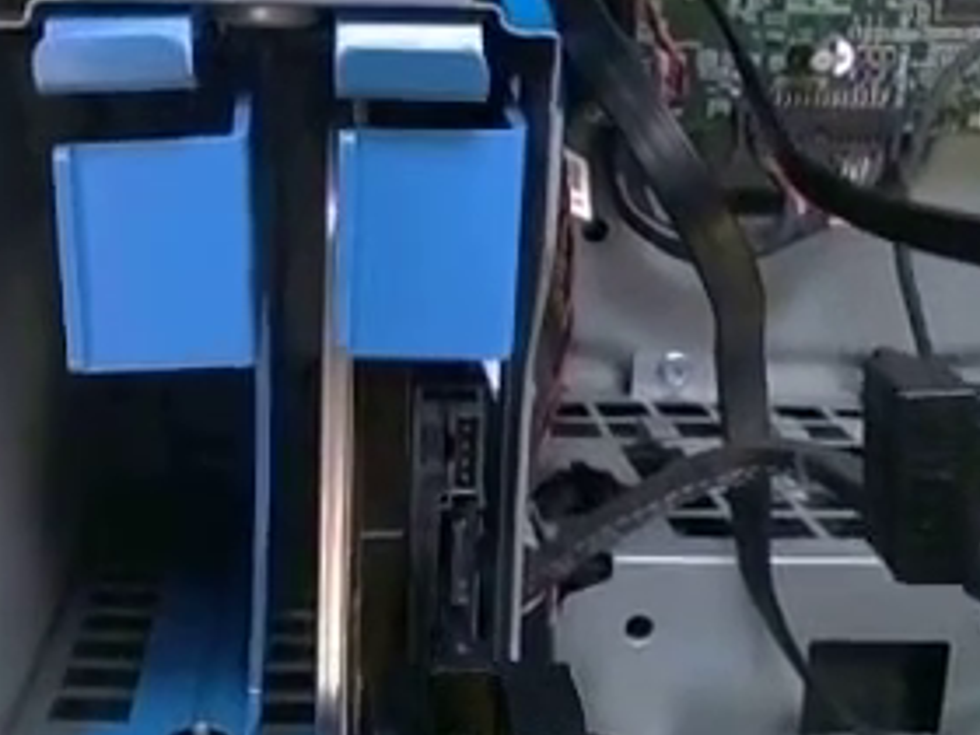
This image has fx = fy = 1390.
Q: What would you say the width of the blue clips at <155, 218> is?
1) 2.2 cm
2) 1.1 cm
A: 1) 2.2 cm
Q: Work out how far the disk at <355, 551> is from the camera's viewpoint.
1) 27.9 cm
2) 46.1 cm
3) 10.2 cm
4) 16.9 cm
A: 4) 16.9 cm
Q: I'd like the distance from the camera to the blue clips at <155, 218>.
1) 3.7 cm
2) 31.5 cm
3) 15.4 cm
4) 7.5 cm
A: 3) 15.4 cm
